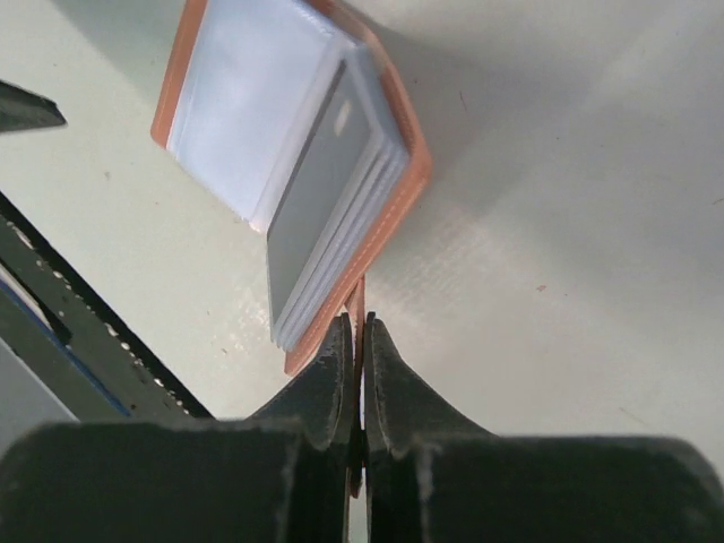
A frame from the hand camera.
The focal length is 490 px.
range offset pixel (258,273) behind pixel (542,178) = 0.08m
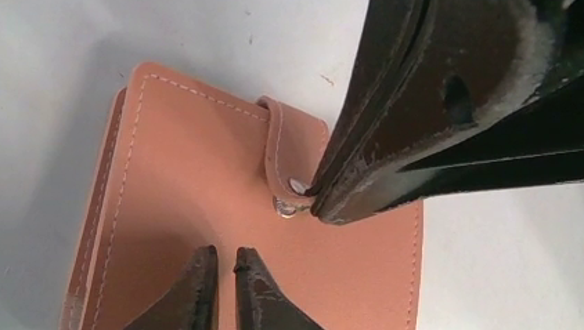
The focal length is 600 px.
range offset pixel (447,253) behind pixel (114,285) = 0.11m
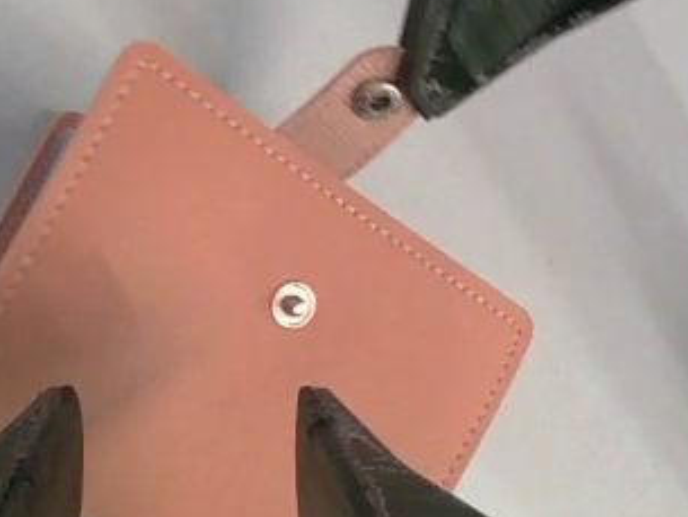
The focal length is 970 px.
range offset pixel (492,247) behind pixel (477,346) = 0.10m
